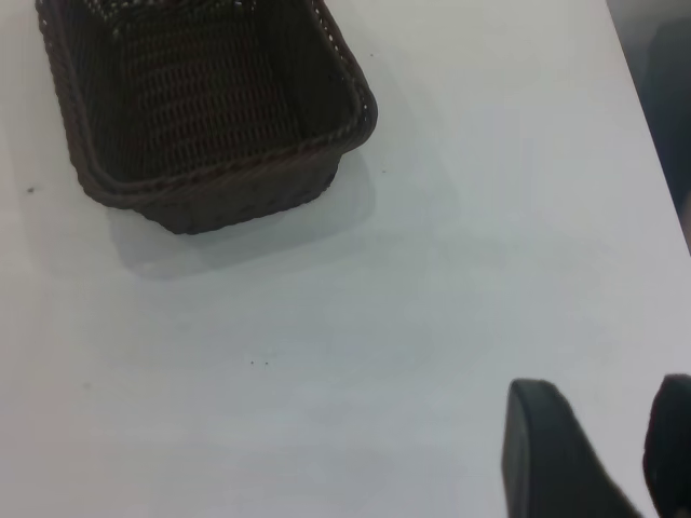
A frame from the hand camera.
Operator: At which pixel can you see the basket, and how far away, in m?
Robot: [216, 178], 0.409 m
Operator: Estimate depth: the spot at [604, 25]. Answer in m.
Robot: 0.665 m
